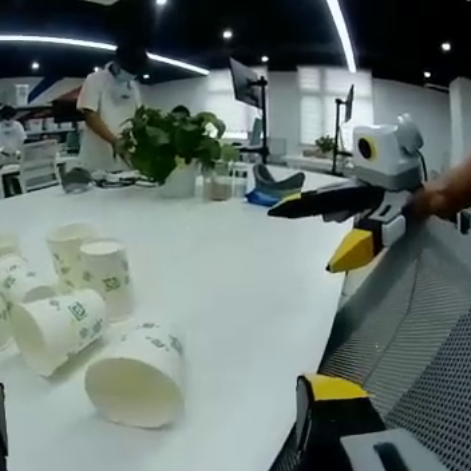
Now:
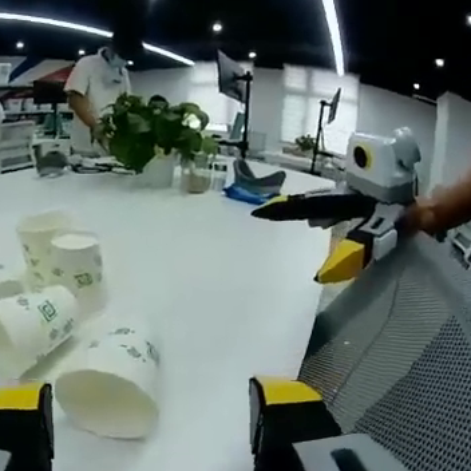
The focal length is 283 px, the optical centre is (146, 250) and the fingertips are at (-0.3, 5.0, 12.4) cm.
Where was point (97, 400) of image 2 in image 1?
[124, 389]
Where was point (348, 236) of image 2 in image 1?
[357, 225]
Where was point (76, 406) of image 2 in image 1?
[105, 398]
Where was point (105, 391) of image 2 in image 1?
[131, 379]
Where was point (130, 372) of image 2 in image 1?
[155, 361]
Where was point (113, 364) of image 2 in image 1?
[139, 353]
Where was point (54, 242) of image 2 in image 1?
[83, 249]
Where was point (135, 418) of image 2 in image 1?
[162, 407]
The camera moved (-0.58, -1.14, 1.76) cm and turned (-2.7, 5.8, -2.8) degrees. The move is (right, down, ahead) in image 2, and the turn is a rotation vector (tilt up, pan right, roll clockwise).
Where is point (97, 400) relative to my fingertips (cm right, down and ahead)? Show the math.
Same point in image 1: (124, 389)
Lens distortion: too large to triangulate
Depth ≈ 16.9 cm
Right of the camera ≈ -3.3 cm
Down from the camera ≈ 10.1 cm
From the fingertips = (right, down, depth) - fingertips = (-3.3, 10.1, 16.9) - (-0.3, 5.0, 12.4) = (-3.0, 5.1, 4.5) cm
Between the fingers? no
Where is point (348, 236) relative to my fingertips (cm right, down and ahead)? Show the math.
Same point in image 1: (357, 225)
Lens distortion: too large to triangulate
Depth ≈ 19.5 cm
Right of the camera ≈ 17.1 cm
Down from the camera ≈ -1.2 cm
From the fingertips = (right, down, depth) - fingertips = (17.1, -1.2, 19.5) - (-0.3, 5.0, 12.4) = (17.4, -6.2, 7.1) cm
Between the fingers? no
